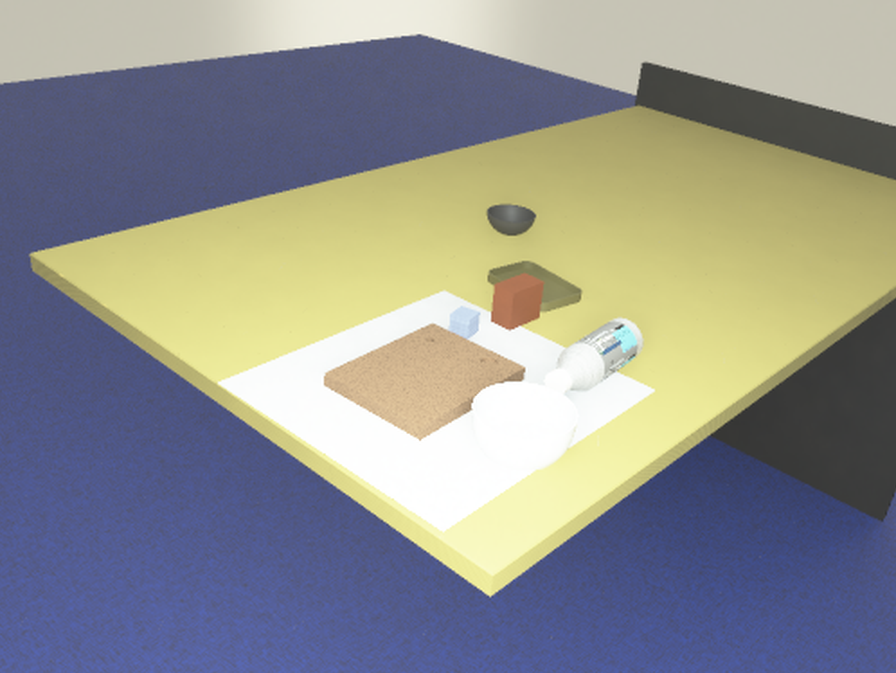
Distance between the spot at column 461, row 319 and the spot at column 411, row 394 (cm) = 19.1 cm
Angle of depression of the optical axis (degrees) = 28°
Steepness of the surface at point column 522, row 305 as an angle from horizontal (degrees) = 90°
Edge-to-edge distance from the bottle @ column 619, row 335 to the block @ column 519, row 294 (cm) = 11.2 cm
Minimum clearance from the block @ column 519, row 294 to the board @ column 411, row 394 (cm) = 8.8 cm
